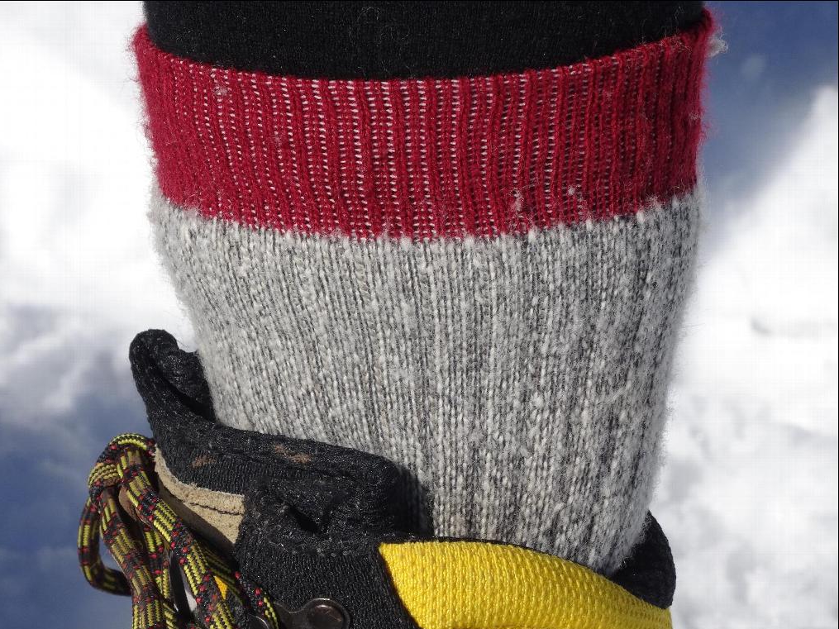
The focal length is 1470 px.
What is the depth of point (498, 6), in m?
0.286
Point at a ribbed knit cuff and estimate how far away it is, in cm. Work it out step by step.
Position in the image: (429, 144)
Opposite edges: (158, 153), (695, 135)
Span in the image = √((695 − 158)² + (153 − 135)²) = 537 px
Physical span ≈ 10.9 cm
Distance from the camera = focal length × physical span ÷ span in the image = 1470 × 10.9 ÷ 537 = 29.8 cm
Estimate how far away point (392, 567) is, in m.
0.308
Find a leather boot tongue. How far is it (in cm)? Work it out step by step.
Position in the image: (261, 456)
Opposite edges: (132, 373), (407, 529)
Span in the image = √((407 − 132)² + (529 − 373)²) = 316 px
Physical span ≈ 7.1 cm
Distance from the camera = focal length × physical span ÷ span in the image = 1470 × 7.1 ÷ 316 = 33.0 cm
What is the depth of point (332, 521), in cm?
32.1
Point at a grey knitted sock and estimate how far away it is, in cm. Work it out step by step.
Position in the image: (445, 274)
Opposite edges: (150, 135), (665, 373)
Span in the image = √((665 − 150)² + (373 − 135)²) = 567 px
Physical span ≈ 11.9 cm
Distance from the camera = focal length × physical span ÷ span in the image = 1470 × 11.9 ÷ 567 = 30.9 cm
